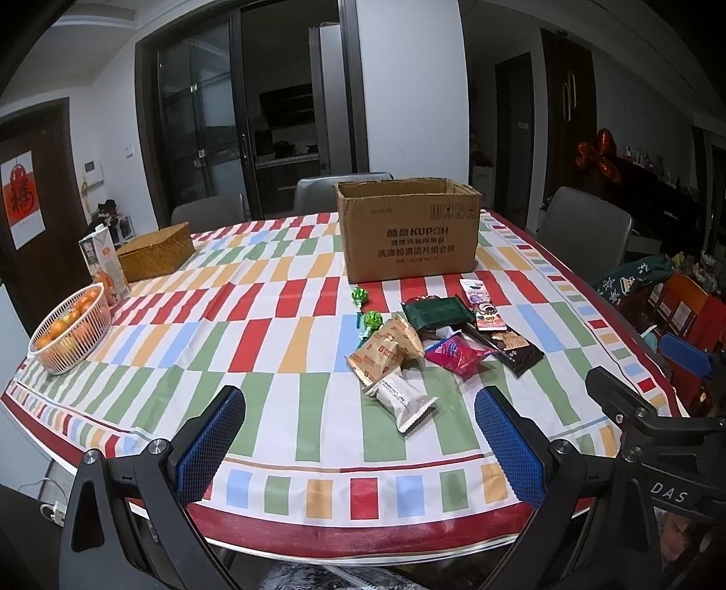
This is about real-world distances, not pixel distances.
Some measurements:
distance from pixel x=484, y=129 to pixel x=429, y=303 is roughly three hundred ninety-seven centimetres
Pixel x=502, y=444 and pixel x=464, y=141 sit about one hundred seventy-one centimetres from each other.
Of pixel x=429, y=303 and pixel x=502, y=444, the more remote from the camera is pixel x=429, y=303.
The distance from the camera to pixel x=486, y=105 is two hundred seventy-five centimetres.
Relative to the camera, pixel x=484, y=129 sits at a depth of three hundred centimetres.
As the crow flies, pixel x=359, y=481 to pixel x=582, y=224 is one hundred one centimetres.
Seen from the camera, pixel x=359, y=481 lies at a depth of twenty-one centimetres.
Pixel x=464, y=141 lies at roughly one hundred thirty-three centimetres from the camera.
